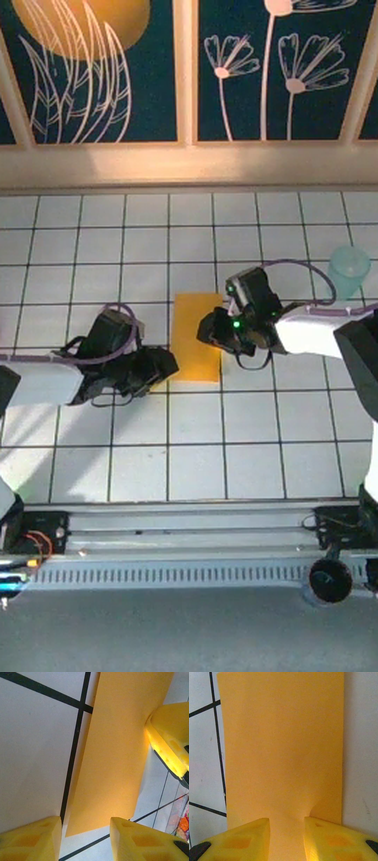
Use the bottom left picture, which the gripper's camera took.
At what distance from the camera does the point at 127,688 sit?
0.113m

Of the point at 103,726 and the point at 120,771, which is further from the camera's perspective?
the point at 120,771

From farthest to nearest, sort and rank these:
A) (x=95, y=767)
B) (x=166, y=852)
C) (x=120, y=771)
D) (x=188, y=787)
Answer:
(x=188, y=787) → (x=120, y=771) → (x=95, y=767) → (x=166, y=852)

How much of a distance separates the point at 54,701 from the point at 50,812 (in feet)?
0.195

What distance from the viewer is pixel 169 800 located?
29.7 centimetres

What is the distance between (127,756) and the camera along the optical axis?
135 millimetres

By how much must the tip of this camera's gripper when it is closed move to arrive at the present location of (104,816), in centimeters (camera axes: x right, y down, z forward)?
(1.4, 0.7, 3.9)

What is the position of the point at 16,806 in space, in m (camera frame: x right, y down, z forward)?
(-0.037, 0.019, 0.070)

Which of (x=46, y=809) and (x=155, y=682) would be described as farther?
(x=155, y=682)

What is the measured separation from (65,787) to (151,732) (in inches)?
3.65

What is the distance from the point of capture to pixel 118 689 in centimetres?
10.6

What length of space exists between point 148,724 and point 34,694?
4.09 inches

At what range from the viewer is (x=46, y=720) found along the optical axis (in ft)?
0.237

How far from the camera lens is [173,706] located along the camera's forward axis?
0.382 ft

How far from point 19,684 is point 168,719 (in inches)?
3.95

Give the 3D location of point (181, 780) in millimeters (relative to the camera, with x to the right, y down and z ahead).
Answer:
(85, 13, 158)

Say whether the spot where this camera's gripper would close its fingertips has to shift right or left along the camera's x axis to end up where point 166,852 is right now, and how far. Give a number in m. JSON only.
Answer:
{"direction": "right", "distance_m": 0.033}

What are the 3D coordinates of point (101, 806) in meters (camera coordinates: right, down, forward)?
(0.005, 0.032, 0.125)

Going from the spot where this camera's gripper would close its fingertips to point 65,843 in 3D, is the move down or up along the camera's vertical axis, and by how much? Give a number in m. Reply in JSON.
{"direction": "down", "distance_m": 0.017}

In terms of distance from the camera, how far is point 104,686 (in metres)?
0.095

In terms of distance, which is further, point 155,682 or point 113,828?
point 155,682

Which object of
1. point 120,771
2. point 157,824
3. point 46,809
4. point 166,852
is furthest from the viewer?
point 157,824

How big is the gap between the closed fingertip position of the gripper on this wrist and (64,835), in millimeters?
20

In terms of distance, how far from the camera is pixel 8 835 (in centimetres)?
6.6

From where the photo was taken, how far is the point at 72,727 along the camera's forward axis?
3.35 inches

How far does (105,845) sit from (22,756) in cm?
12.2
